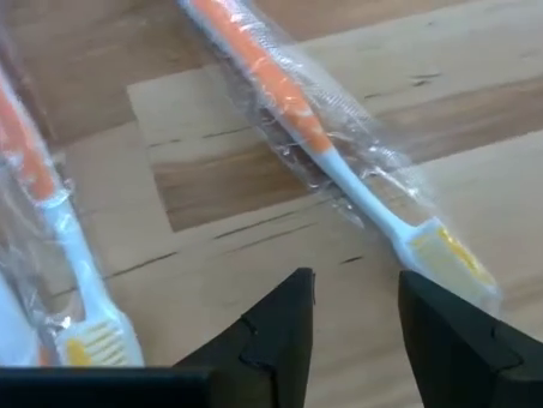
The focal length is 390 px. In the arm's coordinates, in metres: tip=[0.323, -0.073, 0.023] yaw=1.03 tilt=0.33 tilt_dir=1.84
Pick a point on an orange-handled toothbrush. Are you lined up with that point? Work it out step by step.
Orange-handled toothbrush: pixel (329, 156)
Where the gripper would land: (341, 275)
Gap right in the picture ≈ -0.005 m
Gap up in the picture ≈ 0.037 m
Picture right, in the arm's axes = (cos(yaw), sin(yaw)) = (cos(1.03), sin(1.03)) = (0.515, 0.857)
Picture up, in the arm's axes = (-sin(yaw), cos(yaw)) = (-0.857, 0.515)
Move = gap right × picture right + gap up × picture up = -0.005 × (0.515, 0.857) + 0.037 × (-0.857, 0.515) = (-0.034, 0.015) m
New position = tip + move = (0.323, -0.073) + (-0.034, 0.015) = (0.289, -0.058) m
Length of the move = √((-0.034)² + 0.015²) = 0.037 m
Lined up (within 0.02 m)? 0.037 ≥ 0.02, so no
